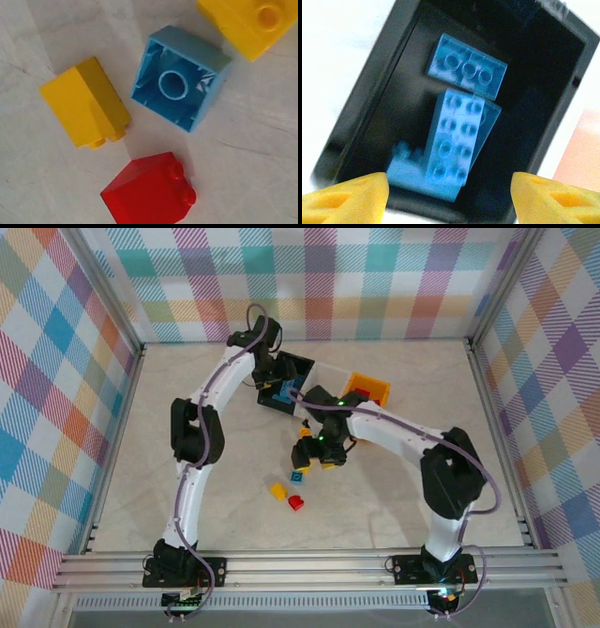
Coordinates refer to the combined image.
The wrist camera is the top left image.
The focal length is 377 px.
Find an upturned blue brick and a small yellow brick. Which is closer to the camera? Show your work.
Upturned blue brick: pixel (179, 78), depth: about 16.0 cm
Small yellow brick: pixel (86, 101), depth: about 18.5 cm
Depths: 16.0 < 18.5
Closer to the camera: upturned blue brick
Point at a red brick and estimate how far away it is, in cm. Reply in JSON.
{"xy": [149, 198], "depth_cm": 18.7}
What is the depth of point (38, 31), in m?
0.20
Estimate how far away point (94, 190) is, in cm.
23.6
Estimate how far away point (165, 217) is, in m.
0.19
